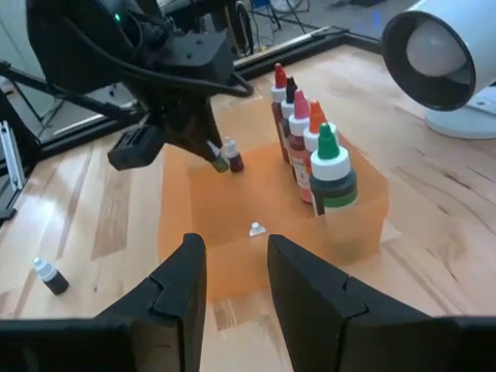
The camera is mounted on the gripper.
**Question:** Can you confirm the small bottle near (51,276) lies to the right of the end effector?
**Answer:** No

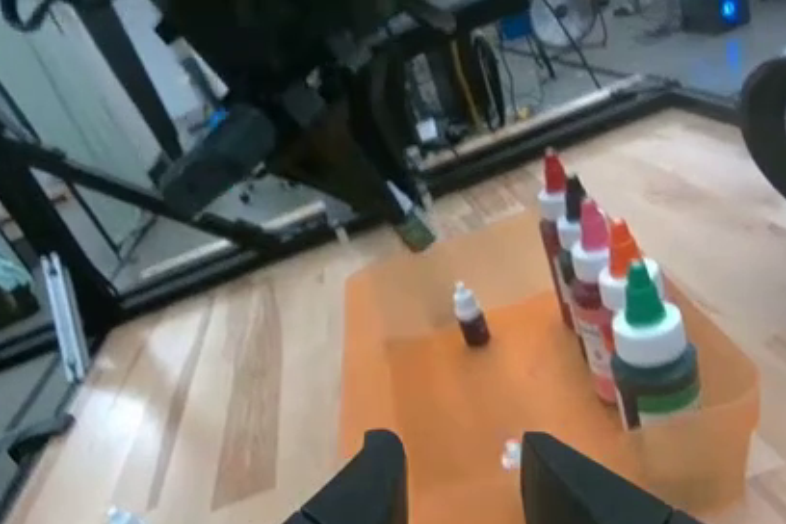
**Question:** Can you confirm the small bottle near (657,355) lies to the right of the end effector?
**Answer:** Yes

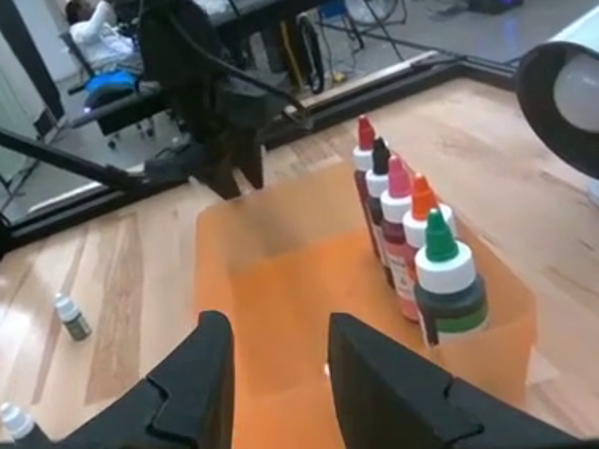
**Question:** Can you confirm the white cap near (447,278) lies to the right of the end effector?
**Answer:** Yes

